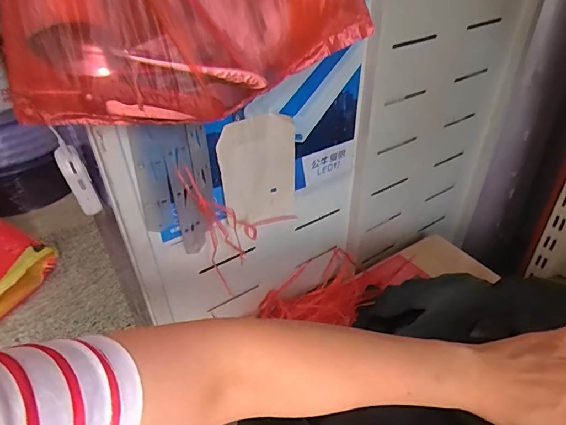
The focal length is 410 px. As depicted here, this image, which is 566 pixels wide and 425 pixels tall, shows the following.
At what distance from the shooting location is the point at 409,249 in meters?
0.798

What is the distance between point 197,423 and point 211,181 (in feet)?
0.880

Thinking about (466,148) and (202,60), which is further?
(466,148)

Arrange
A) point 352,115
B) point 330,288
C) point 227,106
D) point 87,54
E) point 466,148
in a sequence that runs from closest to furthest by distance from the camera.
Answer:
1. point 87,54
2. point 227,106
3. point 352,115
4. point 330,288
5. point 466,148

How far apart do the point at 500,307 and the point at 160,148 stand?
15.73 inches

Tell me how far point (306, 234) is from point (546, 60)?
0.554m

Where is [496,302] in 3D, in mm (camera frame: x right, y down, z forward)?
(240, 101, 457)

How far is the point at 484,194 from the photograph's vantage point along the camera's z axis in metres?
0.882

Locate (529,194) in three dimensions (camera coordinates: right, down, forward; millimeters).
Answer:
(566, -42, 933)

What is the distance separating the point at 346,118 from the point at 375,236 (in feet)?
0.917

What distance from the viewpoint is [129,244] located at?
46.1cm

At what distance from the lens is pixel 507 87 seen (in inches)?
29.00

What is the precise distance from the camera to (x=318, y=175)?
0.579 metres

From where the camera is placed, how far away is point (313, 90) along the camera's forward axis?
49.5 cm

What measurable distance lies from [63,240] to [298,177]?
49.33 inches

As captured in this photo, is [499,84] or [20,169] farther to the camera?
[20,169]

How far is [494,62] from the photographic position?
0.682 meters

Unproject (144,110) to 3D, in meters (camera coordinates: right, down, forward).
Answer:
(-0.116, -0.085, 0.340)

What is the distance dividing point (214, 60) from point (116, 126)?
4.12 inches

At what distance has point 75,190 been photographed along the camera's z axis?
1.461 ft

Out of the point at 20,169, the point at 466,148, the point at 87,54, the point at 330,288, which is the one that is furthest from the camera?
the point at 20,169

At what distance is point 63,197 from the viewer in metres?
1.694

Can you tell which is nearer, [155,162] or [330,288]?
[155,162]
